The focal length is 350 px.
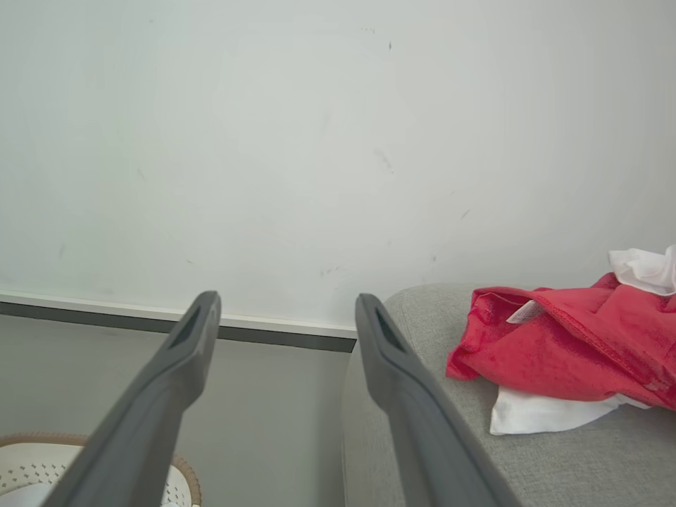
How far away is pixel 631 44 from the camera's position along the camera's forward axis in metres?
0.545

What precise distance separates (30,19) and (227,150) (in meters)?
0.364

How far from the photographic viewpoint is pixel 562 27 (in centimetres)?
53.4

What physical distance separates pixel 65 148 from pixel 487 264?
819mm

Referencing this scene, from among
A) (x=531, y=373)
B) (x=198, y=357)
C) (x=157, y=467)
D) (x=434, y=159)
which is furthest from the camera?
(x=434, y=159)

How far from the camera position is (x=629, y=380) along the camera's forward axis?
0.750 ft

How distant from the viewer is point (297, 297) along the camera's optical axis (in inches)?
28.43

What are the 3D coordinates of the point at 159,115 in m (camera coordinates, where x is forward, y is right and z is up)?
(0.556, -0.300, 0.233)

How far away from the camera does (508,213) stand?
657 mm

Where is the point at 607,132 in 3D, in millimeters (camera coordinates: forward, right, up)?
(600, 427, 192)

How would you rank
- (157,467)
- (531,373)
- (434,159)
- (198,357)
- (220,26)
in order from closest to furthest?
(157,467) → (198,357) → (531,373) → (220,26) → (434,159)

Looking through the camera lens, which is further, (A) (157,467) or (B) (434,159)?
(B) (434,159)

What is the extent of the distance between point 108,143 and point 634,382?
0.740m

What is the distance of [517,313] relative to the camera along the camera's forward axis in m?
0.280

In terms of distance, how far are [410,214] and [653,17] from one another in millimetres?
433

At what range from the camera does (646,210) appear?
0.660 m

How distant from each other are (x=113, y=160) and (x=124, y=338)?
39.8cm

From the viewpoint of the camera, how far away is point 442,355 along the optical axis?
32.8cm

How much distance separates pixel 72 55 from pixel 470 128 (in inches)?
25.63

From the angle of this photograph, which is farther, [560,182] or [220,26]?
[560,182]

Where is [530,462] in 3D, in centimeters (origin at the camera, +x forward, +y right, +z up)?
(22.9, 12.8, -13.9)

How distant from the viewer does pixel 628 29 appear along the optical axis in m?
0.536

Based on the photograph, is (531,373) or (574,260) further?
(574,260)
